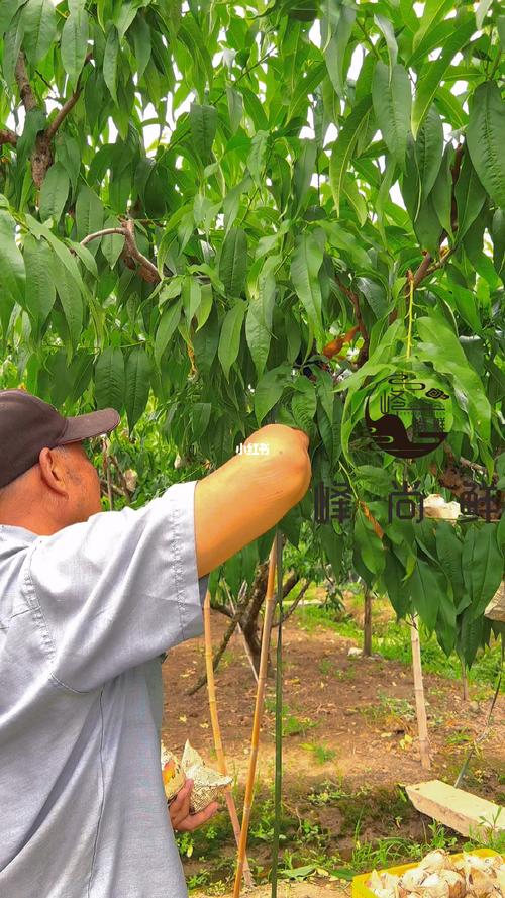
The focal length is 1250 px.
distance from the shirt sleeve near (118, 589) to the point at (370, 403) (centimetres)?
33.3

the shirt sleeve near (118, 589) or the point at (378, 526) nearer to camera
shirt sleeve near (118, 589)

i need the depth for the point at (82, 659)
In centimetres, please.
132.9

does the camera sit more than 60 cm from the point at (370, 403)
yes

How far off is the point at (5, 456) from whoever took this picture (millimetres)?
1447

